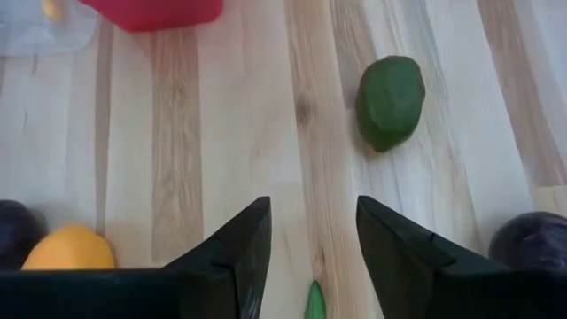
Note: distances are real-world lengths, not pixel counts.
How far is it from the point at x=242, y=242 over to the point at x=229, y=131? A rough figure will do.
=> Close to 199 mm.
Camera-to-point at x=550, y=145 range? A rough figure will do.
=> Around 228 mm.
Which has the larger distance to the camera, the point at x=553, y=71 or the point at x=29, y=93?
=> The point at x=29, y=93 is farther.
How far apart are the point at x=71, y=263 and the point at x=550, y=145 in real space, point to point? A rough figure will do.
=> Somewhere around 374 mm.
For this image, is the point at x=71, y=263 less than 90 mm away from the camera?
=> No.
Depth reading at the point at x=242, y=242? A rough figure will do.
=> About 70 mm.
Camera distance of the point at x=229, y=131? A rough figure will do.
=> About 259 mm from the camera.
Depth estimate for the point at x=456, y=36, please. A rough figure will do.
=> Looks like 256 mm.
